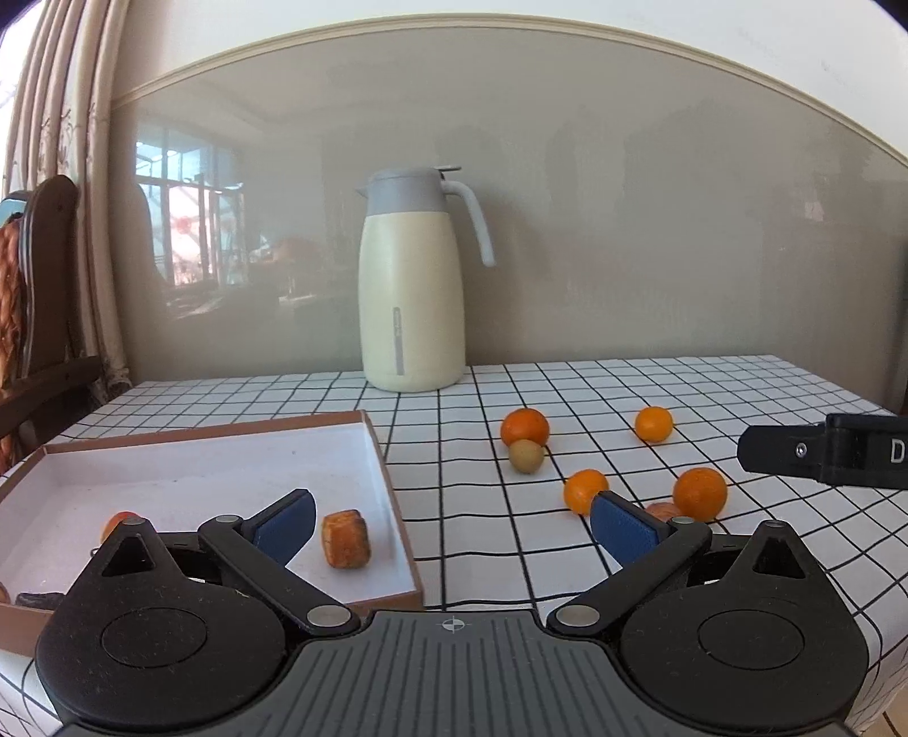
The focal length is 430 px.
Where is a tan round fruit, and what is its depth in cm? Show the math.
Position in the image: (525, 454)
Opposite edges: (508, 456), (543, 456)
Span in pixels = 543 − 508 = 35 px
True span ≈ 2.7 cm
Distance = focal length × true span ÷ span in pixels = 430 × 2.7 ÷ 35 = 33.2 cm
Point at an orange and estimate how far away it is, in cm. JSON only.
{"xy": [701, 492], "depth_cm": 23.6}
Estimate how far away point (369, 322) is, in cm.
49.5
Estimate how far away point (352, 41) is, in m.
0.48
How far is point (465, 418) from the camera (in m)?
0.44
